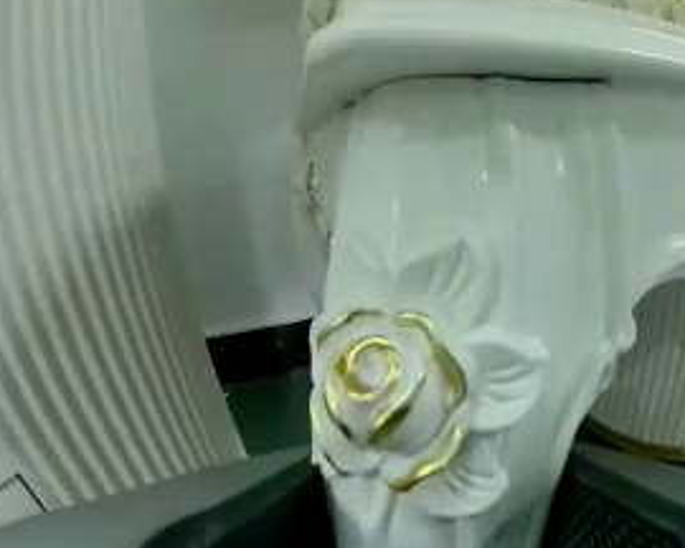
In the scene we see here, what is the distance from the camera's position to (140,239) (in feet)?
0.84

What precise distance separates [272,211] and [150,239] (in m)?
0.34

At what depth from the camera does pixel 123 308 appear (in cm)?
23.1

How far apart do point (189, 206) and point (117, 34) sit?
375mm

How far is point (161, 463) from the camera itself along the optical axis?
24.4 cm

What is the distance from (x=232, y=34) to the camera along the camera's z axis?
0.51 metres

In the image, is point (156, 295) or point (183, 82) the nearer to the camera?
point (156, 295)

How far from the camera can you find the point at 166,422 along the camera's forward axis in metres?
0.26

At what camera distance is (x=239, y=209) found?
0.59m

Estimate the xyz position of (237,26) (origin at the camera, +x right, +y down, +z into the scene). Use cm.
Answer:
(-16.6, -35.3, 50.8)

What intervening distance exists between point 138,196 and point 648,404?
506 millimetres

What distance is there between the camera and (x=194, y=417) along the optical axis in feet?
0.98

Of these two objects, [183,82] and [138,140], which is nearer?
[138,140]

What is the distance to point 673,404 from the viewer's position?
298 millimetres

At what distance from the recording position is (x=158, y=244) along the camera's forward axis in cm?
28.1

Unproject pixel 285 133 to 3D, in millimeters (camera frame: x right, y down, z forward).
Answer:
(-91, -210, 569)

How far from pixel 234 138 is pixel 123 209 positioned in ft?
1.19

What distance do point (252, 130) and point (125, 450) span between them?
467 mm

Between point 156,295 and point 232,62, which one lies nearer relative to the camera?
point 156,295

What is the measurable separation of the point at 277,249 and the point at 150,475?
429mm

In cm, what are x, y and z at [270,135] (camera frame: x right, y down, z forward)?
(-11.3, -20.5, 56.6)
